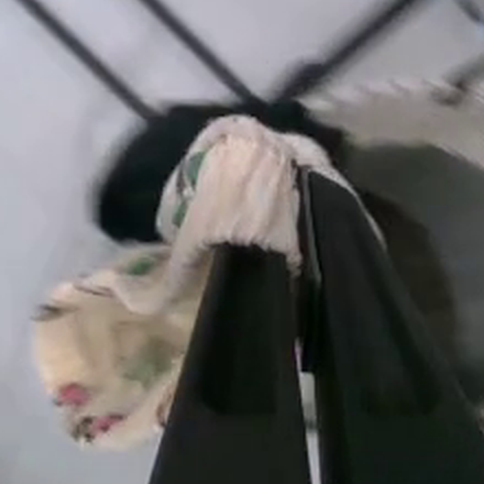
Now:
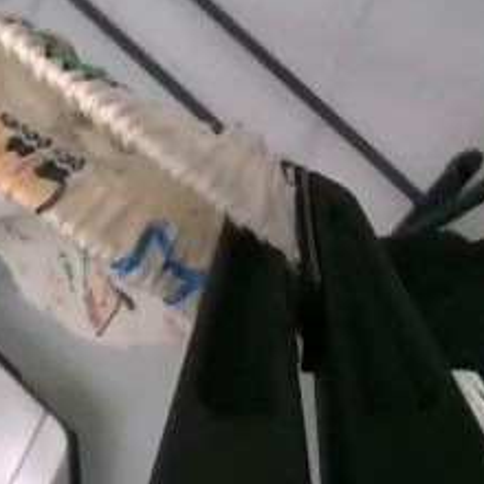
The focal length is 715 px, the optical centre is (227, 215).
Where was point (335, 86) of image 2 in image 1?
out of view
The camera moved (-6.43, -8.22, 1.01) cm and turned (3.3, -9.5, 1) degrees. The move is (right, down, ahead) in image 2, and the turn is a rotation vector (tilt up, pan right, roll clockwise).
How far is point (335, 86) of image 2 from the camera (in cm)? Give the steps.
Same point in image 1: out of view, so can't triangulate
Depth by eye ≈ 113.2 cm
